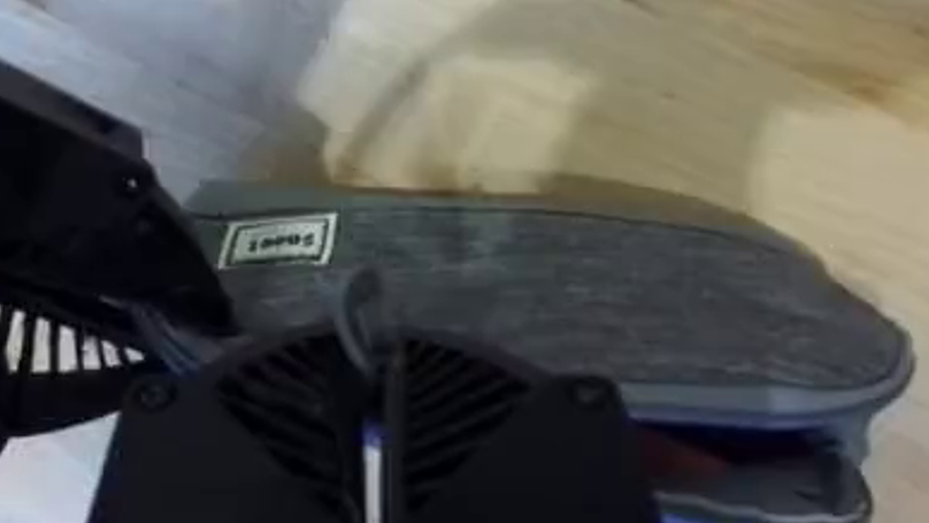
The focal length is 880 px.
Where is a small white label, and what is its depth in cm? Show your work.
Pixel: (265, 241)
Opposite edges: (223, 242), (331, 239)
Span in pixels = √((331 - 223)² + (242 - 239)²) = 108 px
True span ≈ 3.4 cm
Depth = focal length · true span / span in pixels = 880 · 3.4 / 108 = 27.7 cm
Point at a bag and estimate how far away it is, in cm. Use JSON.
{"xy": [637, 289], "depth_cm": 23.7}
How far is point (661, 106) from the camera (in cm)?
28.8
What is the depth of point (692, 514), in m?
0.232
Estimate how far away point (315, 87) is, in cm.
30.9
